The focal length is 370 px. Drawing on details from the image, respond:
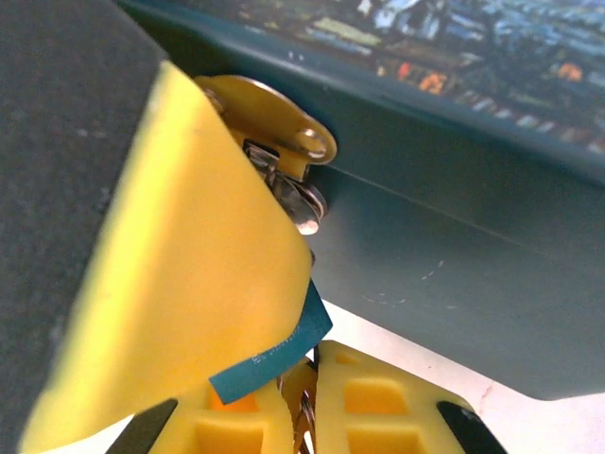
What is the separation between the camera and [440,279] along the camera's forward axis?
0.080m

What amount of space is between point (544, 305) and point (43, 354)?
0.078m

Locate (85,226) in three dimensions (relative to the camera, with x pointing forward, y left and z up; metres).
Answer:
(0.033, 0.019, 0.000)

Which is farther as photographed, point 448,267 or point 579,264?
point 448,267

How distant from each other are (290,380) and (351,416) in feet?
0.051

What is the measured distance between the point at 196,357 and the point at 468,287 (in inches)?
2.30

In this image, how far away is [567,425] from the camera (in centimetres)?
12.6

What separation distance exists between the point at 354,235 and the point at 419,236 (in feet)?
0.050

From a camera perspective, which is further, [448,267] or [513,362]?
[513,362]

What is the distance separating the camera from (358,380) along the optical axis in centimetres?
7.1

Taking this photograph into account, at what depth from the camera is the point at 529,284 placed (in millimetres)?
66

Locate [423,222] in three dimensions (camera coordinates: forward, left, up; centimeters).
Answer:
(6.6, -2.2, 0.1)

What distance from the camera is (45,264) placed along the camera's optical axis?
0.100 feet

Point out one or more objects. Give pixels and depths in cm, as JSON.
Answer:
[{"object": "padlock", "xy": [301, 202], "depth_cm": 7.1}, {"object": "key", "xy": [302, 420], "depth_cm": 7.7}, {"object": "teal label", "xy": [275, 353], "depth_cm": 6.1}]

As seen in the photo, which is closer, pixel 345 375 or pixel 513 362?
pixel 345 375

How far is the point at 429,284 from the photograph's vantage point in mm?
84

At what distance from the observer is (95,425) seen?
0.107ft

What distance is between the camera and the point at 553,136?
0.041 meters
